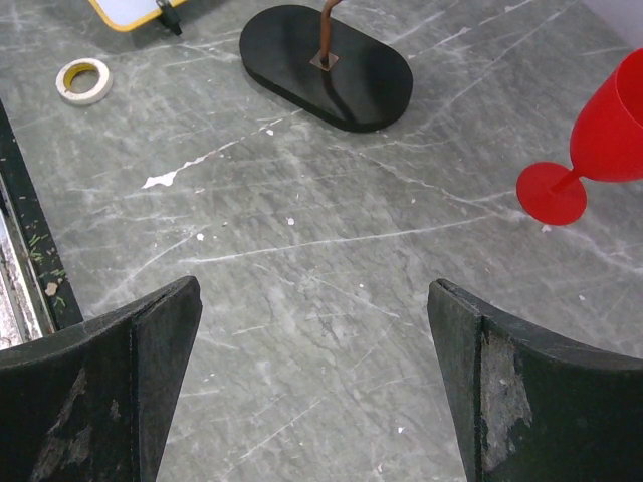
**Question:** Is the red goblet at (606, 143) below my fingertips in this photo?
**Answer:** No

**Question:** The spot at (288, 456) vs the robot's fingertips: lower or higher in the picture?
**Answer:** Lower

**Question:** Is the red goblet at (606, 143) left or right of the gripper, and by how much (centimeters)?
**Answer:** Right: 20.8 cm

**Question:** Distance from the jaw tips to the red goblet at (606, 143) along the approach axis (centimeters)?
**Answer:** 15.7 cm

